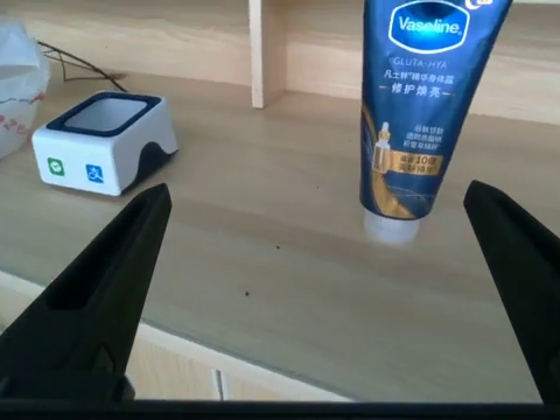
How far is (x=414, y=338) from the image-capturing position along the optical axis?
22.4 cm

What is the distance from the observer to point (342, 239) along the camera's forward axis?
30.3 centimetres

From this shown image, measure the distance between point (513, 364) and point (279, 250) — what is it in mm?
166

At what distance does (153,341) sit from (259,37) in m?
0.42

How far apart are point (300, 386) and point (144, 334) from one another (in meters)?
0.10

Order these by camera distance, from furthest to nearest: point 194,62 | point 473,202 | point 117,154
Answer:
point 194,62 → point 117,154 → point 473,202

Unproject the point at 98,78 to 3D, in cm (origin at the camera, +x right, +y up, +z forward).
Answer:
(-33.0, 24.0, 71.0)

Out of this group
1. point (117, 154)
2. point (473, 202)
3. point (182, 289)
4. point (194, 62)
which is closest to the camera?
point (473, 202)

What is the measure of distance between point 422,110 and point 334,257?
0.12 meters

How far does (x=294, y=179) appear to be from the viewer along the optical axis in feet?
1.26

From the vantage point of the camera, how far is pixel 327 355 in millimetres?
216

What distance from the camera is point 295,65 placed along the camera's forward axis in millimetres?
597

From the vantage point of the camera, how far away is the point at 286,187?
37.0 cm

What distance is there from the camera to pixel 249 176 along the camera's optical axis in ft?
1.28

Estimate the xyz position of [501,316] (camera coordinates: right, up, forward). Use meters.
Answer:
(0.140, -0.068, 0.237)

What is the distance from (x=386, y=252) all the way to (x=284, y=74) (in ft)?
1.32

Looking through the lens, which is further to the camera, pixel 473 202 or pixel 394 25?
pixel 394 25

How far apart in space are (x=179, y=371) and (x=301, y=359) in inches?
3.24

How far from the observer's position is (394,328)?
231mm

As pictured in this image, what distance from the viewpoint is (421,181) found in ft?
0.81

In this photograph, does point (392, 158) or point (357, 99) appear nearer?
point (392, 158)

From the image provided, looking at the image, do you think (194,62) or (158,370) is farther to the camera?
(194,62)

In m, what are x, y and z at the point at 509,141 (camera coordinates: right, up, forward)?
(0.277, 0.082, 0.451)
